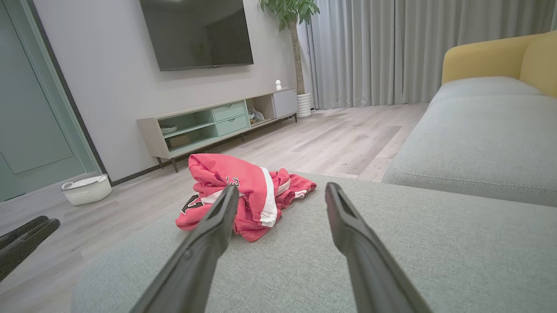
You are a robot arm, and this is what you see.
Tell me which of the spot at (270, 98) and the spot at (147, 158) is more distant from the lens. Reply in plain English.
The farther one is the spot at (270, 98).
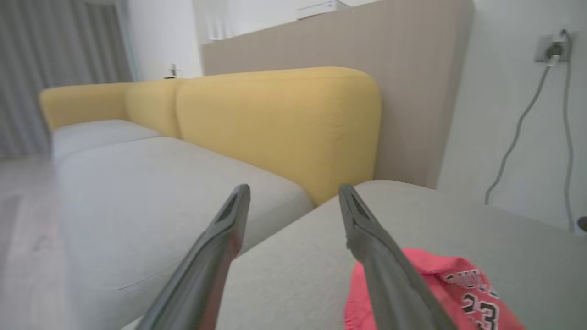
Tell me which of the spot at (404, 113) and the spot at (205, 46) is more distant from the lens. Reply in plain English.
The farther one is the spot at (205, 46).
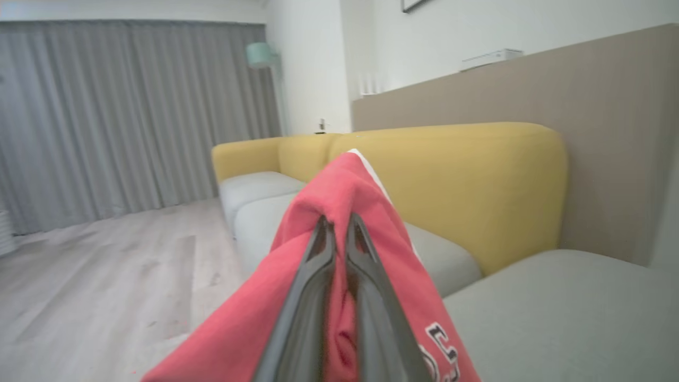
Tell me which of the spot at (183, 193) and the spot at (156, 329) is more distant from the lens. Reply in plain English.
The farther one is the spot at (183, 193).
